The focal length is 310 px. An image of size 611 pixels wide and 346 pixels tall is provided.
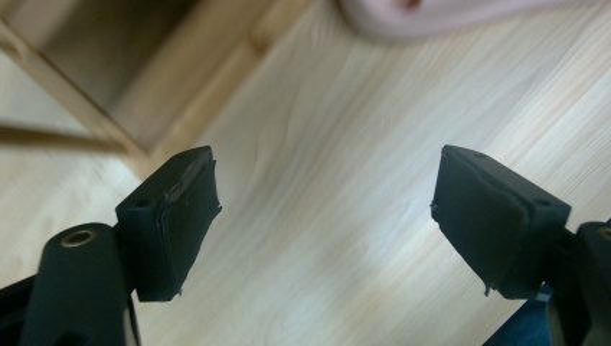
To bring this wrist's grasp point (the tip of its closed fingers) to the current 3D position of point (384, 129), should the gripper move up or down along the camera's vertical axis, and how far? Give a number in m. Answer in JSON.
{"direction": "up", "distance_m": 0.032}

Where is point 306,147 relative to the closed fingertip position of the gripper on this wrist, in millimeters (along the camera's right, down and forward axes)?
(-4, -17, 159)

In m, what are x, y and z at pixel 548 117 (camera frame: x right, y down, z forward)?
(0.196, -0.045, 0.250)

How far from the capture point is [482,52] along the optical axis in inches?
9.97

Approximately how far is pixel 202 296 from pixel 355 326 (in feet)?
0.448

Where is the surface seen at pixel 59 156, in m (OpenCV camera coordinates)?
(-0.225, -0.015, 0.283)

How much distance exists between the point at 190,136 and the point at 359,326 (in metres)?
0.218

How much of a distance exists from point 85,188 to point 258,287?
18.1 centimetres

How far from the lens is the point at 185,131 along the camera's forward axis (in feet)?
0.878

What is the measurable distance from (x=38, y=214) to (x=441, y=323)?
37.3 cm

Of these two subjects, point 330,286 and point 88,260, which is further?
point 330,286

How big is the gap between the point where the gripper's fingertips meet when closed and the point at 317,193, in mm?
161

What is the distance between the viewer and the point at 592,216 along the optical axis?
0.250 meters

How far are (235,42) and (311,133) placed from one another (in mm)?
101

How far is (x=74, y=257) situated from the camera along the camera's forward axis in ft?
0.203

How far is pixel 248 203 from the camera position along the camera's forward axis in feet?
0.893

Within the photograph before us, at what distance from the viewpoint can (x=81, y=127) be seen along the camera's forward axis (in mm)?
278

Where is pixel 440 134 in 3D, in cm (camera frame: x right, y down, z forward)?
(11.1, -3.2, 25.8)

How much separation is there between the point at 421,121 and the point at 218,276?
21.9 cm

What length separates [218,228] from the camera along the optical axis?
0.275 m

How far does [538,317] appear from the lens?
0.839 feet

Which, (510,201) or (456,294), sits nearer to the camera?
(510,201)

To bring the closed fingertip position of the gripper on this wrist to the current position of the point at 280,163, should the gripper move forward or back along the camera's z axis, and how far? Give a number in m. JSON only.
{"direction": "forward", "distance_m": 0.161}

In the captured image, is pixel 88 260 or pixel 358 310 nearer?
pixel 88 260

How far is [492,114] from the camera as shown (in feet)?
0.833
